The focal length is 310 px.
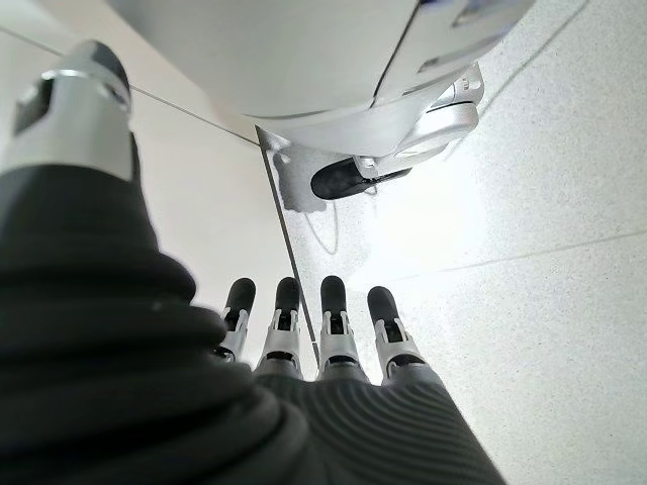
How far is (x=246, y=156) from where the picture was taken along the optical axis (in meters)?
0.460

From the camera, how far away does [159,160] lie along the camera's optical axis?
0.264m

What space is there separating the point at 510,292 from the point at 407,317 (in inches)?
6.66

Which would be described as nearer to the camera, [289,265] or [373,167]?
[373,167]

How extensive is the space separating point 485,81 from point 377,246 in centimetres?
31.9

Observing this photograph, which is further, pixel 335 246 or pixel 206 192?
pixel 335 246

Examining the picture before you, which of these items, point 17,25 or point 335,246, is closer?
point 17,25

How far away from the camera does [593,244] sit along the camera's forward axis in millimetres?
511

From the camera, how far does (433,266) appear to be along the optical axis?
0.565m

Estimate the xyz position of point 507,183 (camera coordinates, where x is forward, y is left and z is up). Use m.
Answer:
(0.530, -0.335, 0.067)

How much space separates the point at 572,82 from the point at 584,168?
131 mm

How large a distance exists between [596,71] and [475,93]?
1.236 ft

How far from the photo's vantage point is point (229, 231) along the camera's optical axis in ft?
1.158

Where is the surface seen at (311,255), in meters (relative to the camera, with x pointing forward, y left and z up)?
(0.606, -0.018, -0.059)

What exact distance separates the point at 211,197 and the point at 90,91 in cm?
26.7

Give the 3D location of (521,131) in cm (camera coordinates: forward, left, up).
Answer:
(51.9, -34.8, 14.8)

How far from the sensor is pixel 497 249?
1.777ft

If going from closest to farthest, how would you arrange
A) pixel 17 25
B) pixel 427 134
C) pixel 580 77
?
pixel 17 25 → pixel 427 134 → pixel 580 77

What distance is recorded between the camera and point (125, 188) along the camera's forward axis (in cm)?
6.5

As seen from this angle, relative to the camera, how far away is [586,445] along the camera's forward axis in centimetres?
53.6

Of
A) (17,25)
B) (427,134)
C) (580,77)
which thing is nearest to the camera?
(17,25)

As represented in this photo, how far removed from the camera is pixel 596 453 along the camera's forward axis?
533mm

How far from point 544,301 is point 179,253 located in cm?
57.4
